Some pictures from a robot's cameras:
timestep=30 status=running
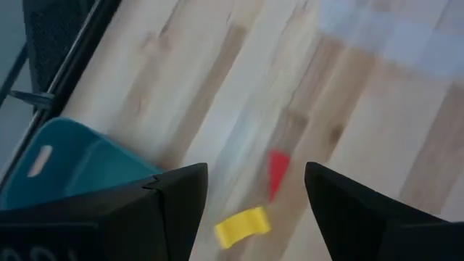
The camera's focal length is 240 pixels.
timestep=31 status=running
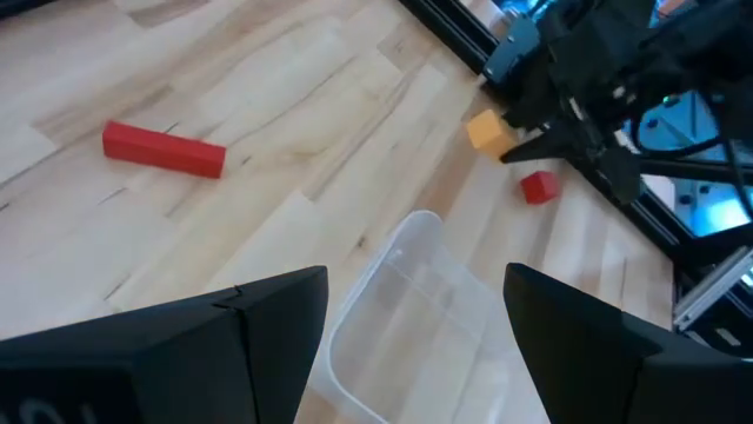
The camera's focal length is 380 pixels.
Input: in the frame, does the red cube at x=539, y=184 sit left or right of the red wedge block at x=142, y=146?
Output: Right.
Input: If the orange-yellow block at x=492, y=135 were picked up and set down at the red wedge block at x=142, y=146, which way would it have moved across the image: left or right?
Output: Left.
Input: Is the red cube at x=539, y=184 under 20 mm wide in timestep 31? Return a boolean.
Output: False
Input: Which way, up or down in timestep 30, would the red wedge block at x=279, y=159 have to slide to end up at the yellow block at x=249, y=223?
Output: Down.
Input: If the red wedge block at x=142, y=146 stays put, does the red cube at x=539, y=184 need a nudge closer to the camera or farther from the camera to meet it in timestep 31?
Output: Closer.
